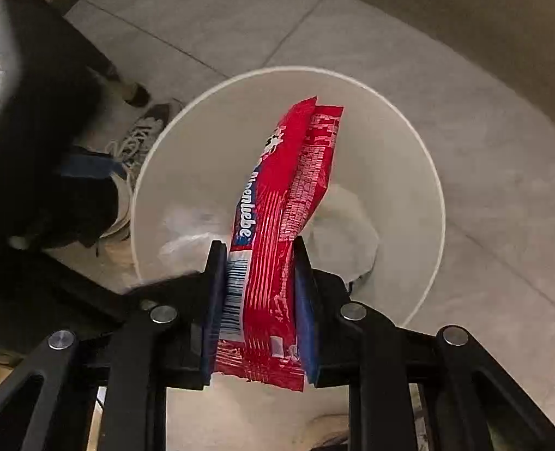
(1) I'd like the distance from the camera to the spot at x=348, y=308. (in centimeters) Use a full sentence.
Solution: The depth of the spot at x=348, y=308 is 8.3 centimetres.
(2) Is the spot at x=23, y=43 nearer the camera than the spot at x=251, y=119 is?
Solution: yes
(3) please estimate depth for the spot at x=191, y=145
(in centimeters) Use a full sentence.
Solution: Seen from the camera, the spot at x=191, y=145 lies at a depth of 29.0 centimetres.
